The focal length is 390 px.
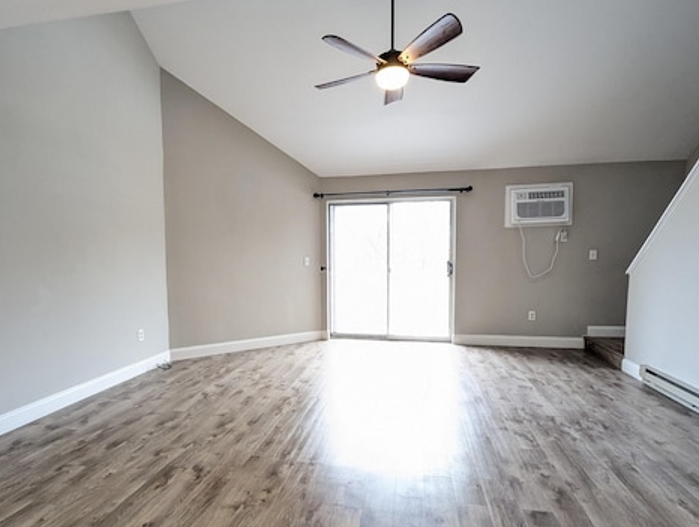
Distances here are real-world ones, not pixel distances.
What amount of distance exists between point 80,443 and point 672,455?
3760 millimetres

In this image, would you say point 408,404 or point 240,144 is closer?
point 408,404

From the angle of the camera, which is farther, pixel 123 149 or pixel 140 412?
pixel 123 149

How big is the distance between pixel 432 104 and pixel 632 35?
1670 mm

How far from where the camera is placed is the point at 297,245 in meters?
5.52

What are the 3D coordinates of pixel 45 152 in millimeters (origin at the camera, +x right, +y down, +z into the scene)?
(-2375, -861, 2949)

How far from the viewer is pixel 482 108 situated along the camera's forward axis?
4269mm

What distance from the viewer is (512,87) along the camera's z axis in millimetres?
3979

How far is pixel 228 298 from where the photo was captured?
4816 mm

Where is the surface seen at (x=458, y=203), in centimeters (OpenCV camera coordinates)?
(147, -82, 554)

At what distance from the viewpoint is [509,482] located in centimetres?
216

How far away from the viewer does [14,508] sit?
1.84m

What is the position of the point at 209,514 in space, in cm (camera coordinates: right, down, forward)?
(-68, 120, 183)

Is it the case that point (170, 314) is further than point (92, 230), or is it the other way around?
point (170, 314)

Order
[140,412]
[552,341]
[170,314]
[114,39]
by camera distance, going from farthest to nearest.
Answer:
1. [552,341]
2. [170,314]
3. [114,39]
4. [140,412]

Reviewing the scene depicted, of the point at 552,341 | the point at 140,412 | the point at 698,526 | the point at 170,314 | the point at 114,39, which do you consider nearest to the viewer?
the point at 698,526

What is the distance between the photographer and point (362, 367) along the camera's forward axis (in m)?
4.42

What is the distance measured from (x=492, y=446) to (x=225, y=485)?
166 centimetres

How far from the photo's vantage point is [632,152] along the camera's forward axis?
502 cm

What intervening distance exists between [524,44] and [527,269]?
287cm

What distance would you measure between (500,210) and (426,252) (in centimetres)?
111

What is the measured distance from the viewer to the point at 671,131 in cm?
462

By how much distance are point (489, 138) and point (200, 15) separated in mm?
3338
